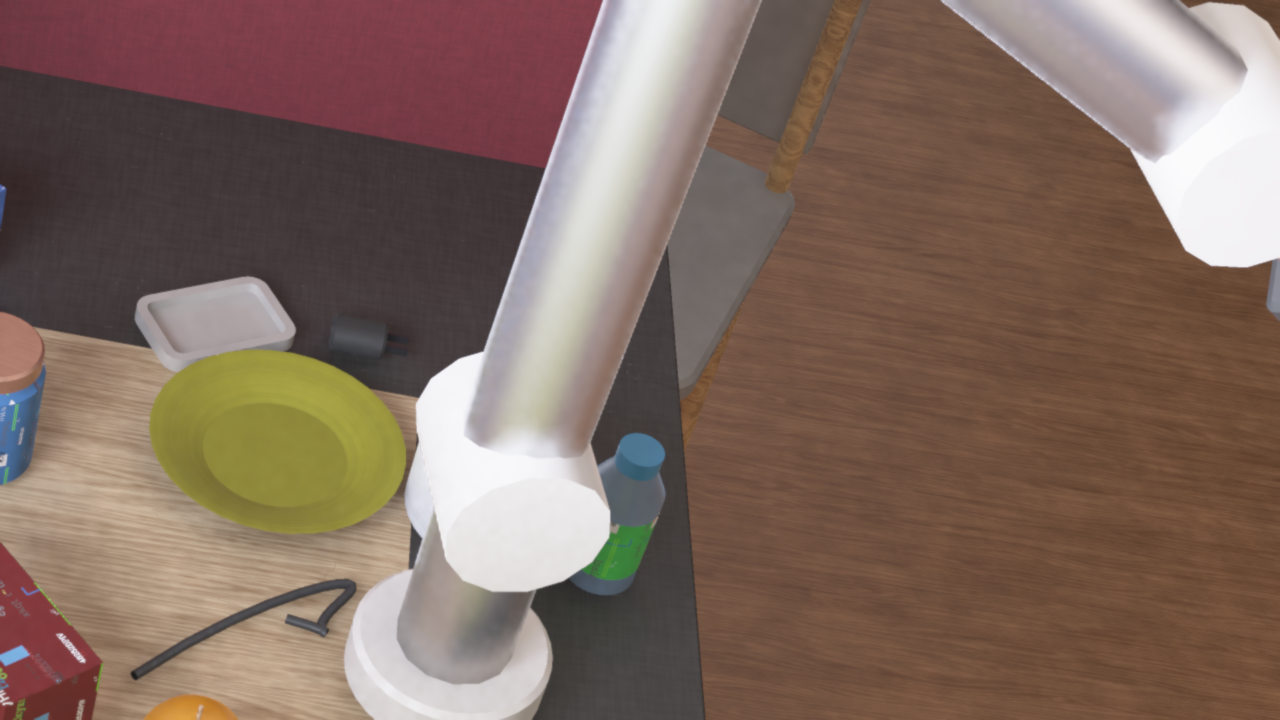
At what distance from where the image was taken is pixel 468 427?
1471mm

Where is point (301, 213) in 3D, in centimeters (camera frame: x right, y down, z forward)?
(-24.9, -10.8, 192.1)

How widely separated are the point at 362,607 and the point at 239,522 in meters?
0.107

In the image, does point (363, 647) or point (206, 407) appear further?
point (206, 407)

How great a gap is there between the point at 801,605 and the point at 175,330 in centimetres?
146.5

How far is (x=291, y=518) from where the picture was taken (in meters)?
1.677

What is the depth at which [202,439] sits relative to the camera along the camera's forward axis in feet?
5.636

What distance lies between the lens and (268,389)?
1763 mm

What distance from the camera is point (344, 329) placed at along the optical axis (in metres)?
1.809

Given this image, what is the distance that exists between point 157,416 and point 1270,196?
2.436ft

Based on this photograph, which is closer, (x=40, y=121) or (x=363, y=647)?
(x=363, y=647)

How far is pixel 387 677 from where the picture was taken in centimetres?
157.0

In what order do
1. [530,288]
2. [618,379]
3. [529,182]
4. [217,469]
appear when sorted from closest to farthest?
[530,288] → [217,469] → [618,379] → [529,182]

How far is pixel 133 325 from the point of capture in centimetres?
178.7

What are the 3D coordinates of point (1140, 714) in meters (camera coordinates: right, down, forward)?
(0.603, 0.427, 3.144)

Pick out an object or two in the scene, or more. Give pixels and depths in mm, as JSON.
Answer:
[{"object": "bottle", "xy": [628, 514], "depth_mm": 1669}]

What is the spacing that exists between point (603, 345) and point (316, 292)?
504 mm

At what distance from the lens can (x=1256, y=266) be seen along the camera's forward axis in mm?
3915
